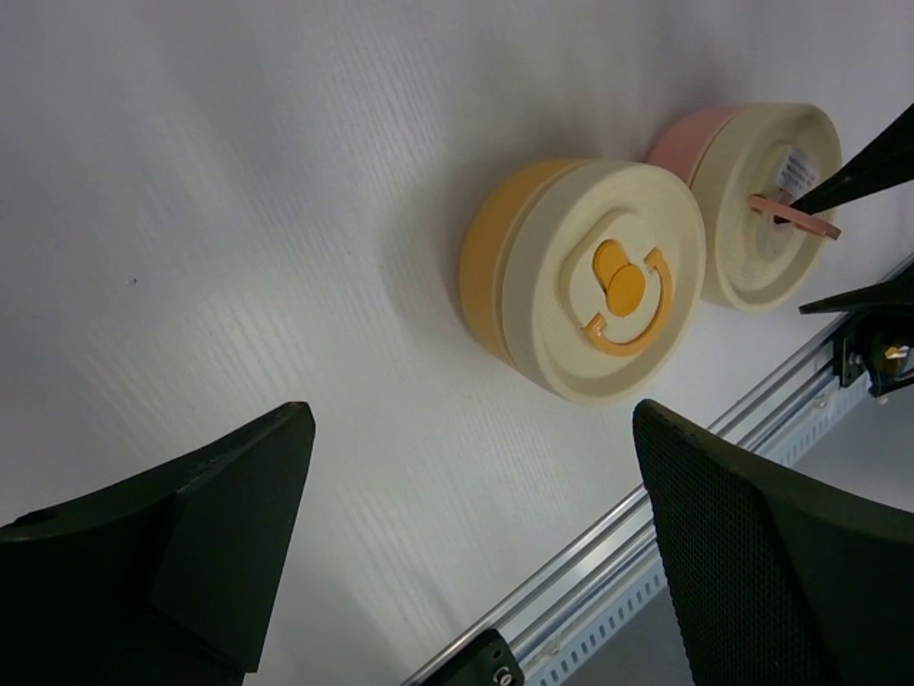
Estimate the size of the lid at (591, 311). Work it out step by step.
Actual span: about 10.7 cm
Edge pixels: (563, 396), (640, 165)
Span in the image = sqrt((640 - 563)^2 + (396 - 165)^2) = 243 px
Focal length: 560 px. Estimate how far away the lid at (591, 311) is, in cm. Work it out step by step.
Depth = focal length * actual span / span in the image = 560 * 10.7 / 243 = 24.7 cm
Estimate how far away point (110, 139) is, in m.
0.194
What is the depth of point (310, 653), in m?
0.313
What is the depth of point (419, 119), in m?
0.249
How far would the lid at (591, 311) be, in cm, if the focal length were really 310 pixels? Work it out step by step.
Depth = focal length * actual span / span in the image = 310 * 10.7 / 243 = 13.7 cm
